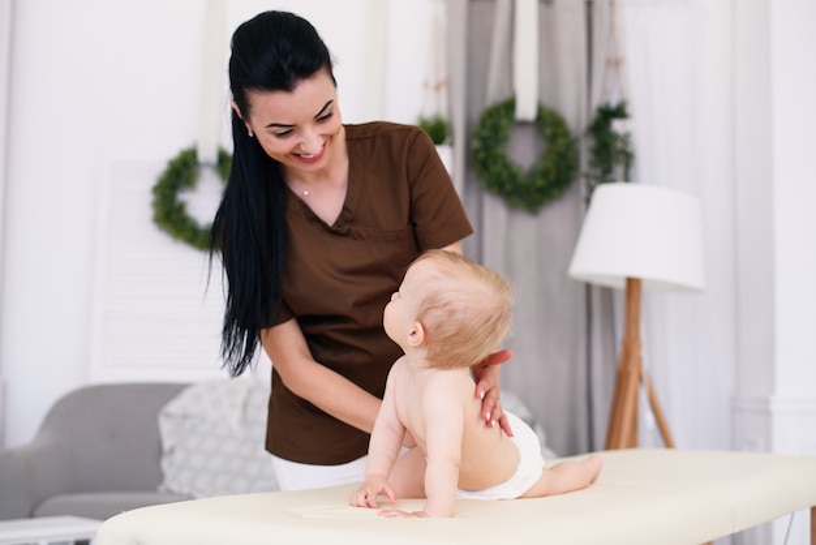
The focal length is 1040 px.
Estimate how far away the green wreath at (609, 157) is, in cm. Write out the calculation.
Endpoints: (623, 100), (587, 203)
Real span ≈ 40.2 cm
Apparent span = √((623 - 587)² + (203 - 100)²) = 109 px
Depth = focal length · real span / apparent span = 1040 · 40.2 / 109 = 383.6 cm
